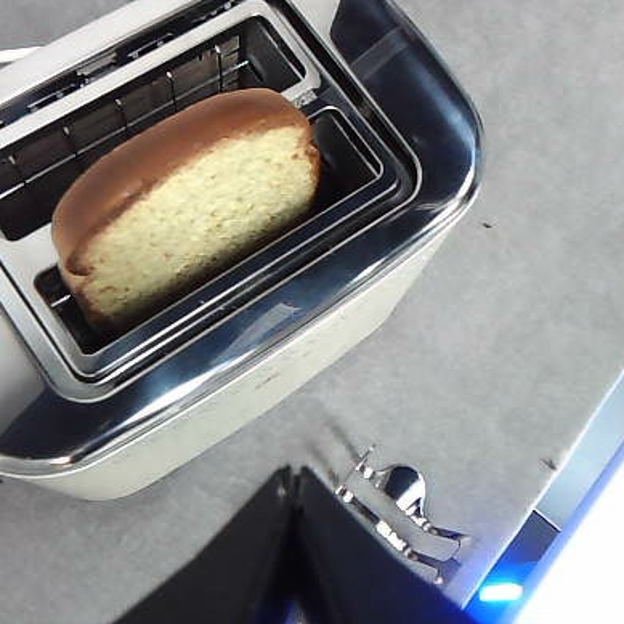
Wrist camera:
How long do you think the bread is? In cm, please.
10.0cm.
